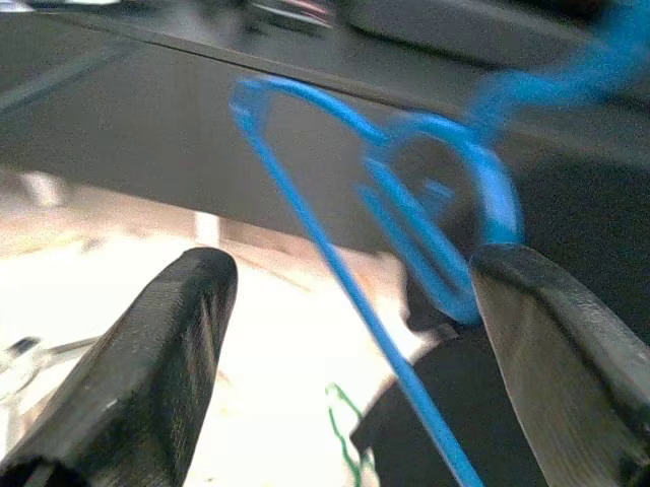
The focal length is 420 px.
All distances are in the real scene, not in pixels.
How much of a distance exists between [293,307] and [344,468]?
34.8cm

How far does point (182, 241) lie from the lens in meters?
1.008

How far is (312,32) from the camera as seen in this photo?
0.599 metres

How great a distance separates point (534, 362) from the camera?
74mm

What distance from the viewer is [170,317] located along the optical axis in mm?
65

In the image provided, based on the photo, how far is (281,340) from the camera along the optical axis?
905mm

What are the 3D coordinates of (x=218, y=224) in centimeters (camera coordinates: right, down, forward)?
(-28.1, -4.7, 105.9)

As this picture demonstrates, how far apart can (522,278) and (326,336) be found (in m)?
0.874

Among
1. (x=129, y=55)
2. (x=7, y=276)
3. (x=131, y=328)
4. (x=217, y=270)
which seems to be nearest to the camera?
(x=131, y=328)

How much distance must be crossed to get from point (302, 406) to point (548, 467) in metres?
0.814

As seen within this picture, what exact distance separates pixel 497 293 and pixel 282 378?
824 mm

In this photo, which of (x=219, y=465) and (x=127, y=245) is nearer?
(x=219, y=465)

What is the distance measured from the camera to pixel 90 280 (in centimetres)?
90.5

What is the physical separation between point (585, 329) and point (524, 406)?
2.3 cm

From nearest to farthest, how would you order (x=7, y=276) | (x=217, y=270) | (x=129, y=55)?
(x=217, y=270) → (x=129, y=55) → (x=7, y=276)

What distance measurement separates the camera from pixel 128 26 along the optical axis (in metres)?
0.536

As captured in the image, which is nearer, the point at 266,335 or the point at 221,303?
the point at 221,303

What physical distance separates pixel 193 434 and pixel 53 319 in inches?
37.23

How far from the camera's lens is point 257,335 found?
90.2 cm

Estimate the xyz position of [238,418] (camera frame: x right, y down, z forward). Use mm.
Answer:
(-174, 338, 793)

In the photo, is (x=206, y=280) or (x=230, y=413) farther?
(x=230, y=413)

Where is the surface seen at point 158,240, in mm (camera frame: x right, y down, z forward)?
(-410, -5, 997)

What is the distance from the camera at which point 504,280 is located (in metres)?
0.084
